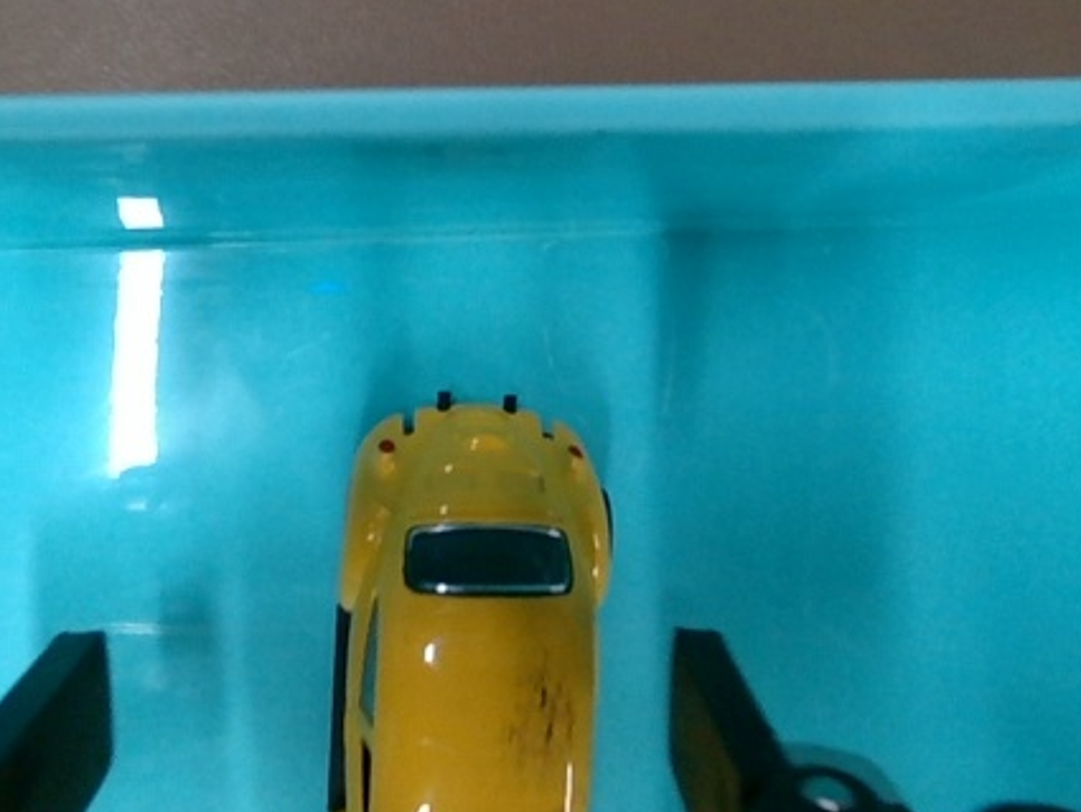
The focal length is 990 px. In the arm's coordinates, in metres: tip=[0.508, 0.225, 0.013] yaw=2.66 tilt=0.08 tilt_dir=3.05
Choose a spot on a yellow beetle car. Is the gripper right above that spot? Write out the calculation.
Yellow beetle car: pixel (469, 665)
Spot straight below the gripper: (391, 653)
Error right in the picture ≈ 0.011 m
Error up in the picture ≈ 0.009 m
Picture right, in the arm's axes = (cos(yaw), sin(yaw)) = (cos(2.66), sin(2.66)) = (-0.886, 0.463)
Picture up, in the arm's axes = (-sin(yaw), cos(yaw)) = (-0.463, -0.886)
Move = error right × picture right + error up × picture up = 0.011 × (-0.886, 0.463) + 0.009 × (-0.463, -0.886) = (-0.014, -0.003) m
New position = tip + move = (0.508, 0.225) + (-0.014, -0.003) = (0.494, 0.222) m
Length of the move = √((-0.014)² + (-0.003)²) = 0.014 m
Lined up (within 0.02 m)? 0.014 < 0.02, so yes
